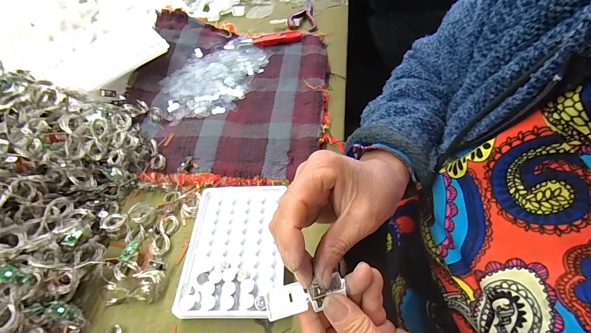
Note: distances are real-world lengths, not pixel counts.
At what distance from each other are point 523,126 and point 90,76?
61.9cm

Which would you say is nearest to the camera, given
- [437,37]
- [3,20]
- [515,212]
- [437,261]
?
[515,212]

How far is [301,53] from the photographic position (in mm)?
493

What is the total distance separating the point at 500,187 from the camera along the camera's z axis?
0.225 metres

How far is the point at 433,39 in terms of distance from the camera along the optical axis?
33.5cm

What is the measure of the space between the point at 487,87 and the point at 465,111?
0.099 feet

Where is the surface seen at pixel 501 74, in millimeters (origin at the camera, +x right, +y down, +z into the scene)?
(142, -63, 207)

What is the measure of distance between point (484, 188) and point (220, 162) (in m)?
0.269

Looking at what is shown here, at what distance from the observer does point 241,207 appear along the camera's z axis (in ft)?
1.049

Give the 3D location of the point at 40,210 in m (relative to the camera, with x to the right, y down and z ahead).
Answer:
(-0.248, 0.043, 0.292)

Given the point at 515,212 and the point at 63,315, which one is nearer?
the point at 515,212

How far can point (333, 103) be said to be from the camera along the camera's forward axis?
1.425ft

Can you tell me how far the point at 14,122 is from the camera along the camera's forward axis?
1.042ft

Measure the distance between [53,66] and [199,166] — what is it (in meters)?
0.348

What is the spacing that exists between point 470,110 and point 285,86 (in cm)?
26.5

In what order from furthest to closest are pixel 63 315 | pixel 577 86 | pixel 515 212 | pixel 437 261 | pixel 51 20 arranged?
pixel 51 20 → pixel 437 261 → pixel 63 315 → pixel 515 212 → pixel 577 86

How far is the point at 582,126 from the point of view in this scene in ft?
0.582

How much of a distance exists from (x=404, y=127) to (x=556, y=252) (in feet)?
0.465

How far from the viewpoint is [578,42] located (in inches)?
6.19

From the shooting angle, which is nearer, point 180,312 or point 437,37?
point 180,312

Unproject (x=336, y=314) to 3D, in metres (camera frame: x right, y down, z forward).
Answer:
(0.027, 0.097, 0.196)

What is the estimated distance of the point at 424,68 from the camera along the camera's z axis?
33.4 cm

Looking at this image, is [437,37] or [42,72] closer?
[437,37]
